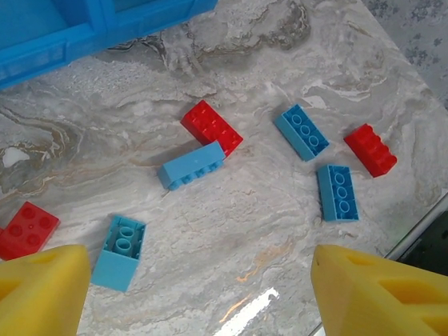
- how much do we shift the wrist sideways to center the fingers on the blue brick seen at (296, 126)
- right by 4.5in
- is it lined up with the light-blue brick seen at (203, 160) within 1in or not
Answer yes or no.
- no
- How far must I push the gripper forward so the fingertips line up with the blue brick seen at (296, 126)?
- 10.9in
- How far forward, along the gripper's axis, is the light-blue brick seen at (203, 160) from the tips of the jaws?
- 8.0in
